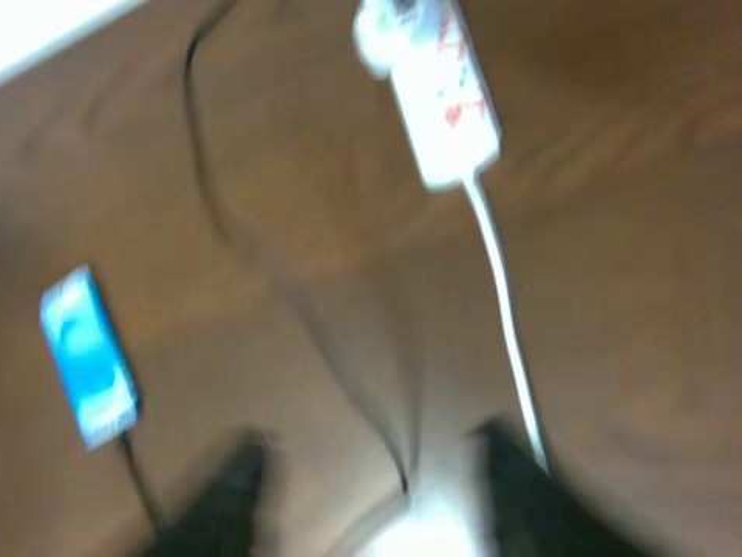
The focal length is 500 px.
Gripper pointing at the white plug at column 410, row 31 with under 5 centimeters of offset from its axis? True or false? false
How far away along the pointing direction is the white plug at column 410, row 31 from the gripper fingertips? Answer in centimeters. 35.5
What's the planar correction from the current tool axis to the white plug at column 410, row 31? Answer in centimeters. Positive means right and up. 4.0, 8.2
